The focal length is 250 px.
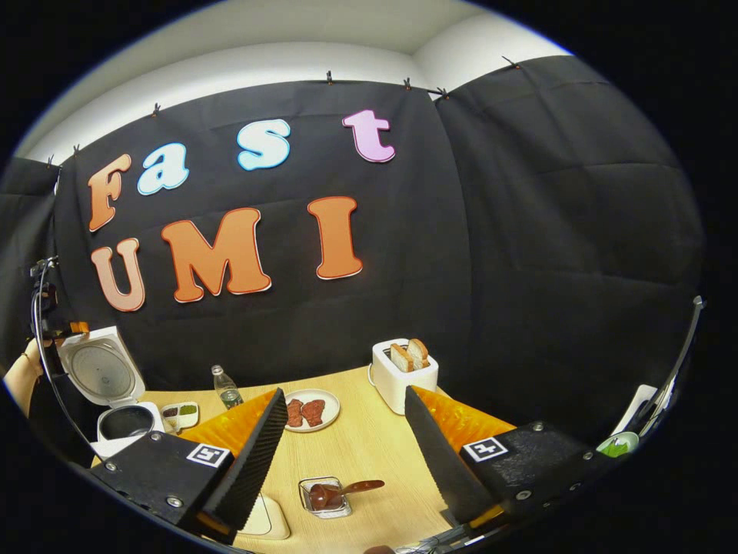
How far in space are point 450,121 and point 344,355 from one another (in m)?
1.263

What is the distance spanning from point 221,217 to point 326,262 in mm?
396

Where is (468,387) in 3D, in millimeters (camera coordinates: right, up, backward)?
(498, -594, -1011)

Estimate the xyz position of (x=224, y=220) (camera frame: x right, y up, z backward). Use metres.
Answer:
(-0.455, 0.211, -0.670)

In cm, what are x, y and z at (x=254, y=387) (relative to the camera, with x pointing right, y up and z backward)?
(-40.2, -45.1, -72.8)

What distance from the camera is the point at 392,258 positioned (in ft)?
2.936

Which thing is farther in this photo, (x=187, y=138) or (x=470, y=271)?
(x=470, y=271)

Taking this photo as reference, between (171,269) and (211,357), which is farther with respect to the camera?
(211,357)

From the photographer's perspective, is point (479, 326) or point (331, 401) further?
point (479, 326)

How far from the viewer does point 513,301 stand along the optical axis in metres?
0.815

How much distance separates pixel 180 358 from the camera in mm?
681

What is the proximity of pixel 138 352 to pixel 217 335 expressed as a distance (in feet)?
1.374

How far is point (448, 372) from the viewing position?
1074mm

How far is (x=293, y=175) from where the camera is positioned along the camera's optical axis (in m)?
0.735

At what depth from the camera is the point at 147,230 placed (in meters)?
0.571

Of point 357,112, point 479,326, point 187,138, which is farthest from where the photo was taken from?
point 479,326

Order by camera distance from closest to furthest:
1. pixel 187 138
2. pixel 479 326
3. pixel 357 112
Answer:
pixel 187 138, pixel 357 112, pixel 479 326

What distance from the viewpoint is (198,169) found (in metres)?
0.607

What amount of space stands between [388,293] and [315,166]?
1.907 feet

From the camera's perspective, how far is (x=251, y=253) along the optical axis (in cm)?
72.7

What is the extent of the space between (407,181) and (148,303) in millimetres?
1109

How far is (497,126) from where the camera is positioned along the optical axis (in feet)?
2.296

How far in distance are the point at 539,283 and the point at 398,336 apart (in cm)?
59.0
